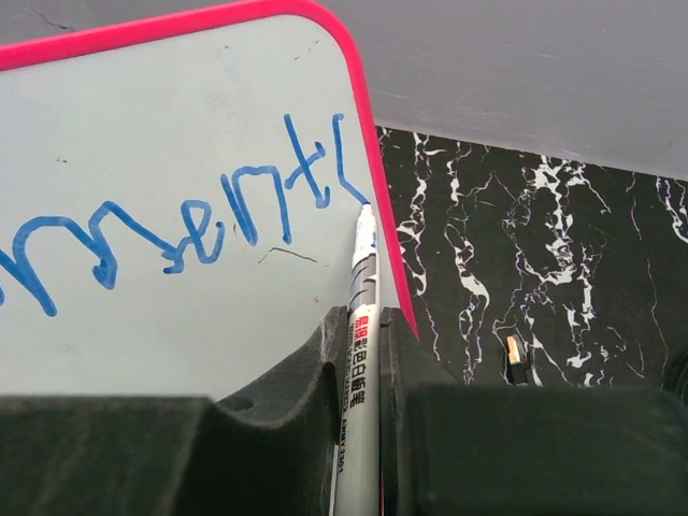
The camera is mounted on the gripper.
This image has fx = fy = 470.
Determine whether the point at (233, 258) or the point at (9, 191) is closer to the camera.

The point at (9, 191)

Determine whether the point at (307, 312) or the point at (603, 221) is closer to the camera.

The point at (307, 312)

Determine whether the point at (468, 278) or the point at (373, 237) is closer to the camera.

The point at (373, 237)

how far away is the point at (274, 116) from the point at (373, 237)

54 millimeters

From the point at (307, 312), how far is the point at (233, 258)?

36 millimeters

i need the depth for the point at (274, 116)

161 millimeters

